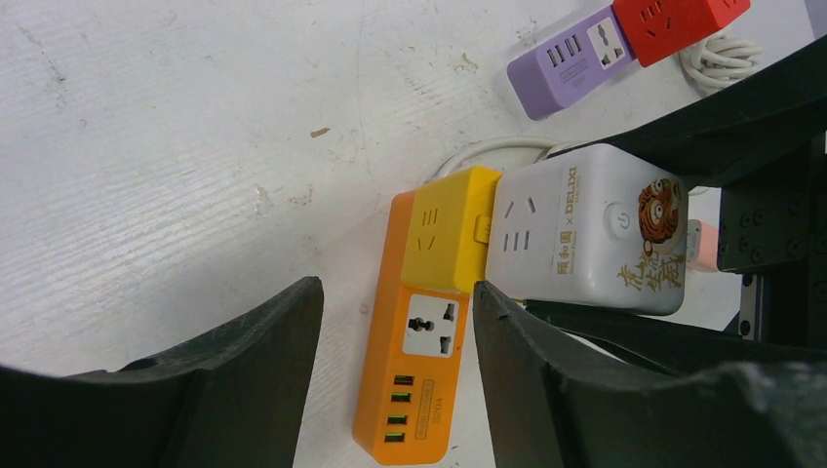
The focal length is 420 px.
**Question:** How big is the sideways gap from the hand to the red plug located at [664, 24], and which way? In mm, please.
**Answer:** Around 192 millimeters right.

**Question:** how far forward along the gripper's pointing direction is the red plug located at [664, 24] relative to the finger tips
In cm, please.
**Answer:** About 24.2 centimeters.

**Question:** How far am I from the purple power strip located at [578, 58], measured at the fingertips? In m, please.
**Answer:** approx 0.259 meters

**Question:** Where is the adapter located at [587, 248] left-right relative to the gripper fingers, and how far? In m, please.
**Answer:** About 0.064 meters right.

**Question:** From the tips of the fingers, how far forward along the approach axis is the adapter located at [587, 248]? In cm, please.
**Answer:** Around 0.6 centimeters to go.

